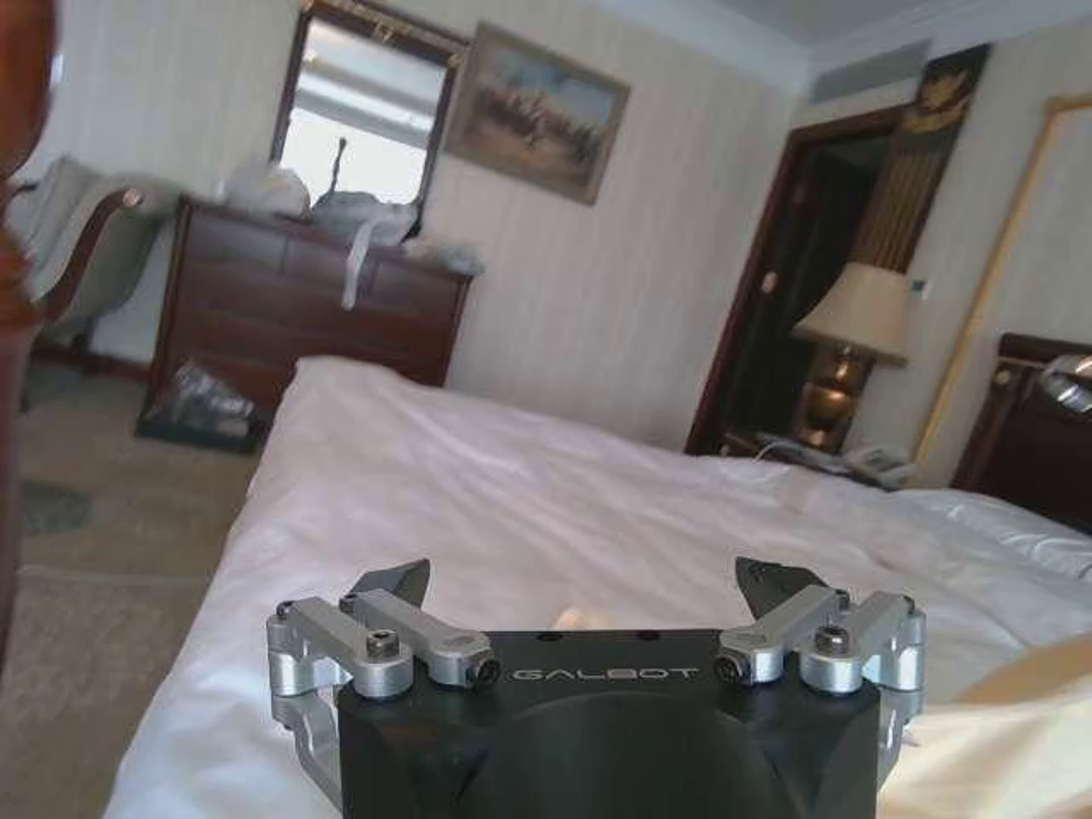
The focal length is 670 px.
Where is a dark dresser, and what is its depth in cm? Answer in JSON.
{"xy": [251, 306], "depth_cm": 271.6}
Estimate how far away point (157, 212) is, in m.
2.421
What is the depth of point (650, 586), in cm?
76.0
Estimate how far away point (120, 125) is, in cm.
283.4
